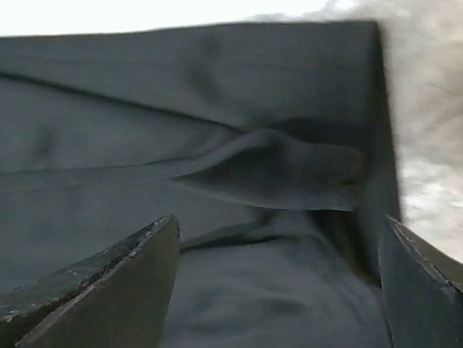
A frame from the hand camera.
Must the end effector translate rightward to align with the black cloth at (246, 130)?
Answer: No.
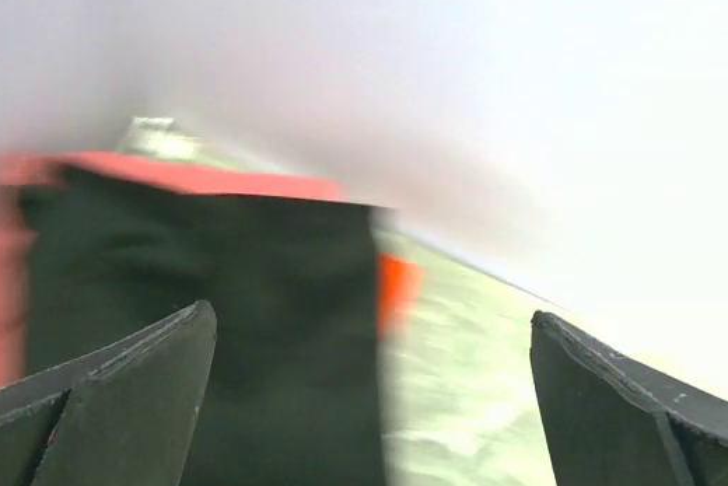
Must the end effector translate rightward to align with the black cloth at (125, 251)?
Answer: No.
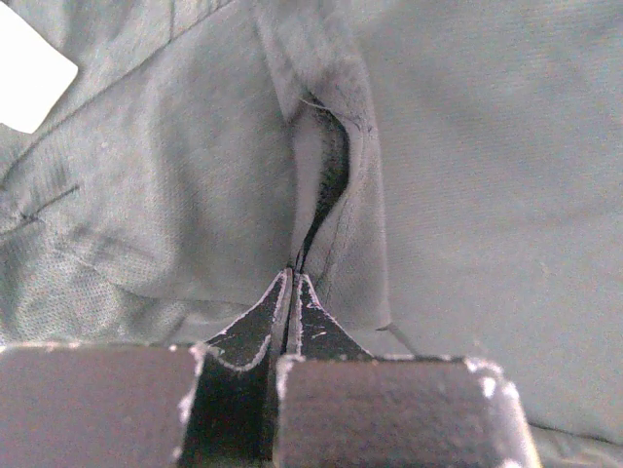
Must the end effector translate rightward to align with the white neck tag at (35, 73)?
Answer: No.
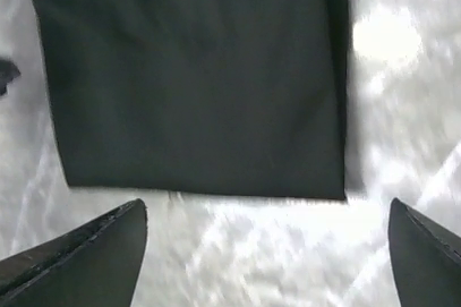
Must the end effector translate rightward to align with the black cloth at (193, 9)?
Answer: No.
